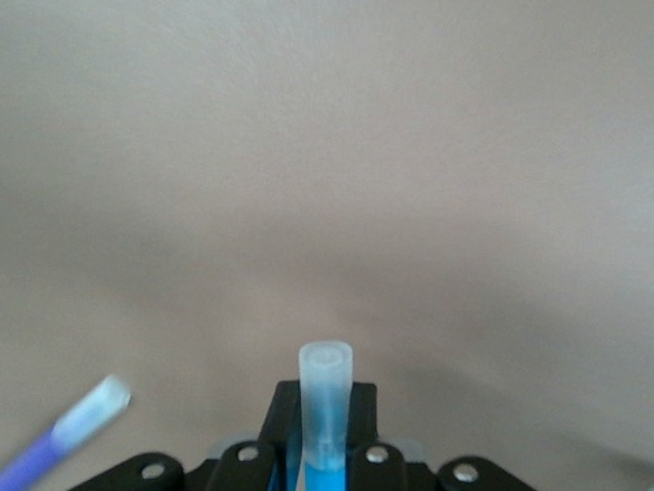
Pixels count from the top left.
Question: How far is the spot seen at [323, 443] to the surface at [447, 255]?
Answer: roughly 4.7 inches

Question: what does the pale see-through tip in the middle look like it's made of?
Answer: translucent plastic or rubber

Question: Any idea how far the surface at [142, 365] is from the surface at [515, 395]?
Answer: roughly 7.3 inches

Question: Guess how far the spot seen at [323, 443] is from the lens.
Answer: roughly 6.2 inches

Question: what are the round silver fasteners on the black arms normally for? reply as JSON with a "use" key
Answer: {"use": "holding parts together"}

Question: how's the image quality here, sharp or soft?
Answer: It's soft and a bit grainy, with little fine detail.

